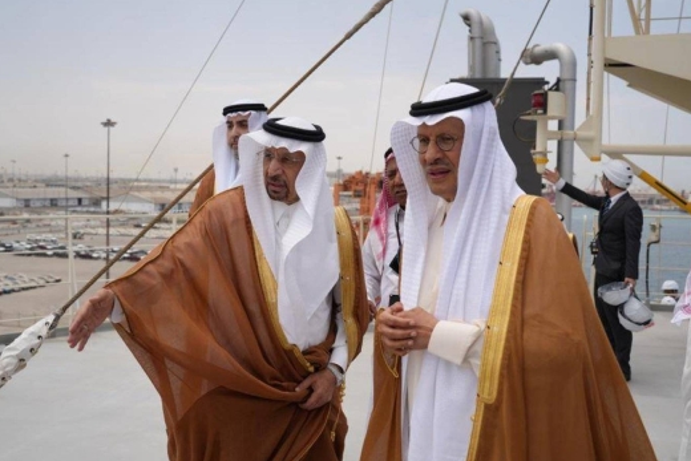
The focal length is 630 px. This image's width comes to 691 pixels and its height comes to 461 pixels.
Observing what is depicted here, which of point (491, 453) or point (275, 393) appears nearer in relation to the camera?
point (491, 453)

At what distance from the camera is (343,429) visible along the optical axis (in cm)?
240

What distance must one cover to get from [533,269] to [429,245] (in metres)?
0.34

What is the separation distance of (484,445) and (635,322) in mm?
2948

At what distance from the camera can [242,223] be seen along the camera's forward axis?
7.04 ft

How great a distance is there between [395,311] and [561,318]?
407 millimetres

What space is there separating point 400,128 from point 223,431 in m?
1.10

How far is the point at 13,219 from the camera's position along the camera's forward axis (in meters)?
4.55

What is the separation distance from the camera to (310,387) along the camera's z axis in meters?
2.14

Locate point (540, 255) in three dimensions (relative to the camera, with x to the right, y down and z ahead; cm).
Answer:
(44, 6, 143)

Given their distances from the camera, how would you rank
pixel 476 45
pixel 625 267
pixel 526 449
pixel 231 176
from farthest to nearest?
pixel 476 45 → pixel 625 267 → pixel 231 176 → pixel 526 449

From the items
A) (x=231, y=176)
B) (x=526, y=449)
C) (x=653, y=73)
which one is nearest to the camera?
(x=526, y=449)

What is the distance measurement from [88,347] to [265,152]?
3.61m

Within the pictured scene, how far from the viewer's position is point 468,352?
145cm

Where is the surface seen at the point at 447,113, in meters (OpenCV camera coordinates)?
(0.25, -0.29, 1.56)

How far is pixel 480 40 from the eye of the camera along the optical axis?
7066 millimetres

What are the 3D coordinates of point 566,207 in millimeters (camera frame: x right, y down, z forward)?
(2070, -212, 5905)

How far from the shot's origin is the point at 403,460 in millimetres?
1641

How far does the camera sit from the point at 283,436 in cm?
213

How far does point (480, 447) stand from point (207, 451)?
39.1 inches

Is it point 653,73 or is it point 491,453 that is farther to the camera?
point 653,73

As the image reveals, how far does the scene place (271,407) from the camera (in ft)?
6.81

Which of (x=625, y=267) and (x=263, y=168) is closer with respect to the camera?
(x=263, y=168)
